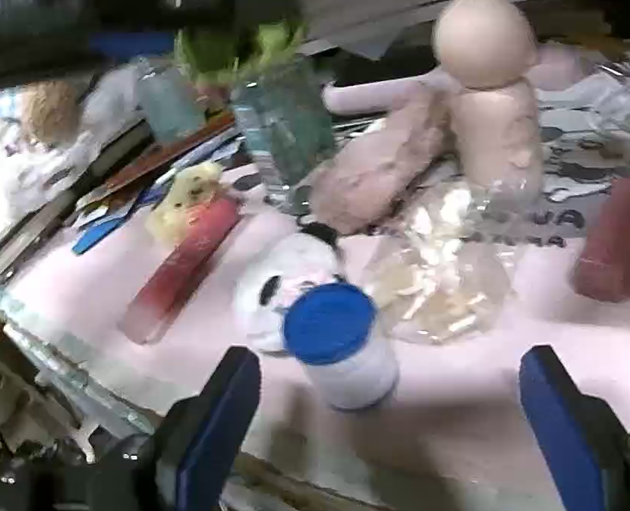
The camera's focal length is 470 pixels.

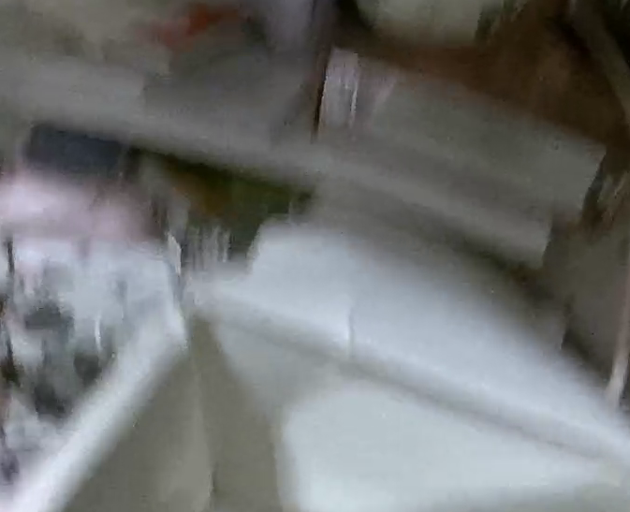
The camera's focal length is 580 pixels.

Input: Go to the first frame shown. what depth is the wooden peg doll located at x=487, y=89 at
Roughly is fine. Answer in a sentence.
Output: The depth is 18 centimeters.
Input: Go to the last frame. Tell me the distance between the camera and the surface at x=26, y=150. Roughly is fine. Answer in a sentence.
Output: The depth is 33 centimeters.
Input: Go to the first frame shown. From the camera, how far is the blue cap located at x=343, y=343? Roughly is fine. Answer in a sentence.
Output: The camera is 13 centimeters from the blue cap located at x=343, y=343.
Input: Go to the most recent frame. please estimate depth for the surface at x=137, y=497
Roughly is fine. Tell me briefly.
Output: About 14 centimeters.
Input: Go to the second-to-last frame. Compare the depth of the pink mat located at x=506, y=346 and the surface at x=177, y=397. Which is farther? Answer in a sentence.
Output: It would be the surface at x=177, y=397.
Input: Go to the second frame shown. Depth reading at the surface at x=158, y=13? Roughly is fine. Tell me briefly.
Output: Close to 32 centimeters.
